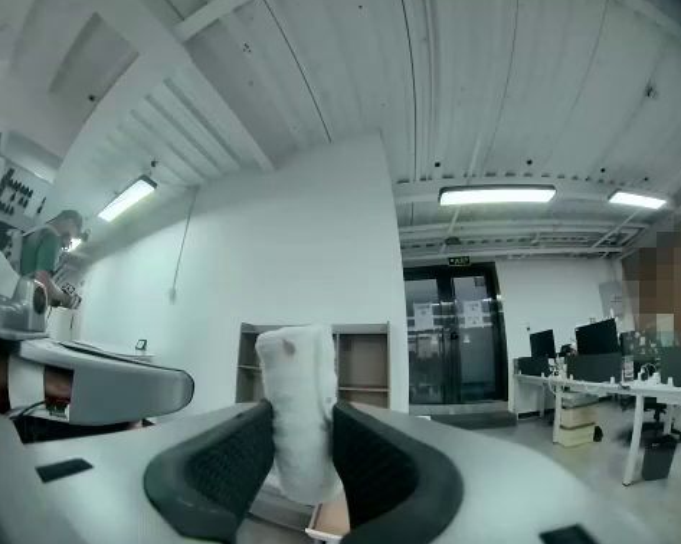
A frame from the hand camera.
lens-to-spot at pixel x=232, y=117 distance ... 1.27 meters
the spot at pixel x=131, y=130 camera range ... 1.18 meters
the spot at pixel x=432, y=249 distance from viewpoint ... 3.62 meters
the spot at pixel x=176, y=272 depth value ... 1.68 meters
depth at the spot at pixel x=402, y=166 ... 2.10 meters
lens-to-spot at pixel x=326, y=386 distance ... 0.09 meters
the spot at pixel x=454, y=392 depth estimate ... 3.22 meters
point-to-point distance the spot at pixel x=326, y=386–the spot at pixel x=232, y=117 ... 1.81 meters
